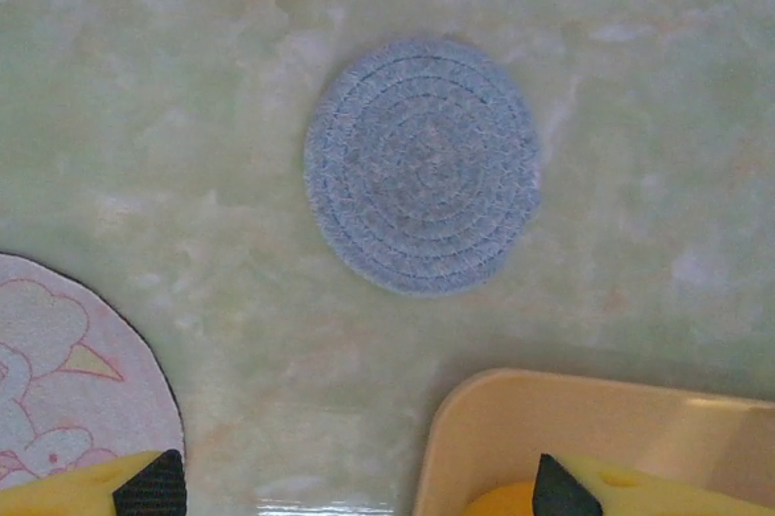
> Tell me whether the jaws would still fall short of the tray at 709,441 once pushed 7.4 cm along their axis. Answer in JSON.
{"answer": true}
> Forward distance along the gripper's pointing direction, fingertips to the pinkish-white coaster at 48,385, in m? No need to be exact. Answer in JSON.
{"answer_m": 0.09}
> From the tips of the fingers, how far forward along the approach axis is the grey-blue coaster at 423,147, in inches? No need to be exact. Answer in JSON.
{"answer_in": 6}
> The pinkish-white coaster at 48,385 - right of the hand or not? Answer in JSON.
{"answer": false}
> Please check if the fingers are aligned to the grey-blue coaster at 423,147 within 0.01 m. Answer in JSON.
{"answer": false}
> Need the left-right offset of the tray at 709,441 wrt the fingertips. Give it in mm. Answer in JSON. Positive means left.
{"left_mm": -179}
